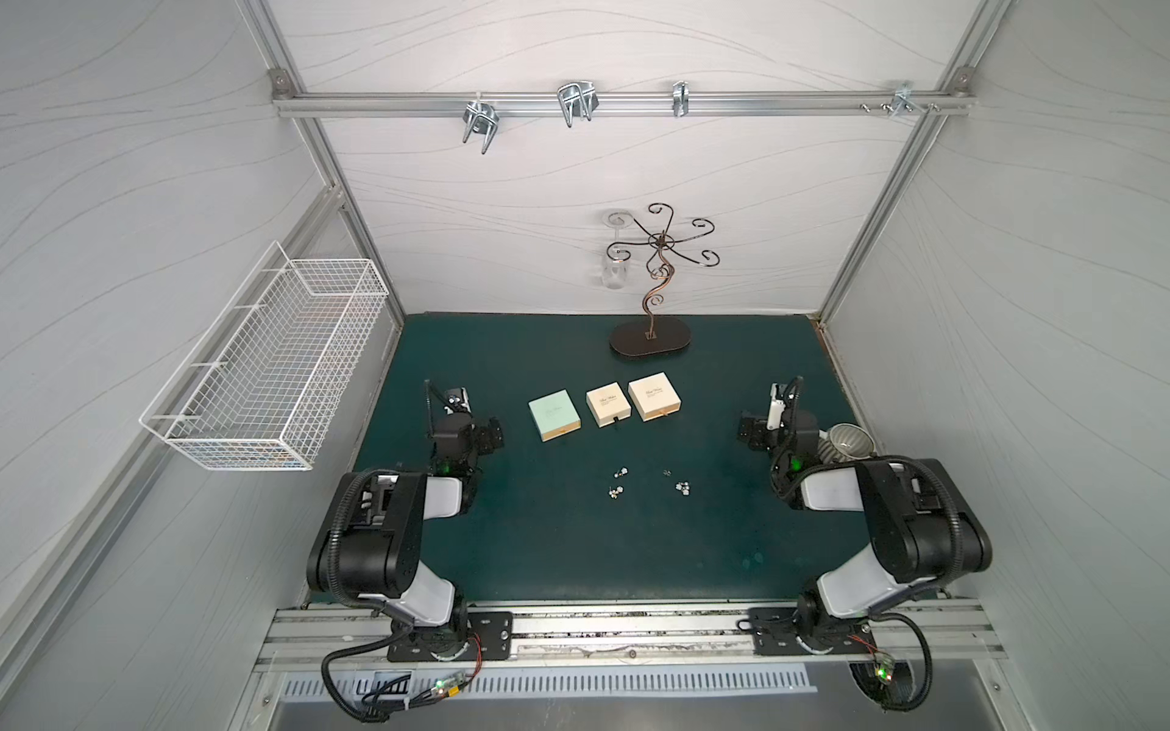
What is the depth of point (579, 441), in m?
1.002
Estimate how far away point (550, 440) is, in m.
0.974
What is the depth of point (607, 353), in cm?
118.5
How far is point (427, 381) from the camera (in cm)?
72.9
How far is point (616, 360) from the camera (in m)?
1.182
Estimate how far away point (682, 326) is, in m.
1.204
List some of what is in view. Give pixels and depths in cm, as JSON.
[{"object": "mint green jewelry box", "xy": [554, 415], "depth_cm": 99.8}, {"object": "bronze swirl jewelry stand", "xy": [663, 258], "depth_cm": 98.8}]
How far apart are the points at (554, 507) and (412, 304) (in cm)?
70.2
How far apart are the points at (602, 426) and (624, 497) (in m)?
0.166
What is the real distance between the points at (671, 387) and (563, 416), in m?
0.266
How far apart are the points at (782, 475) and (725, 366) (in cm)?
43.6
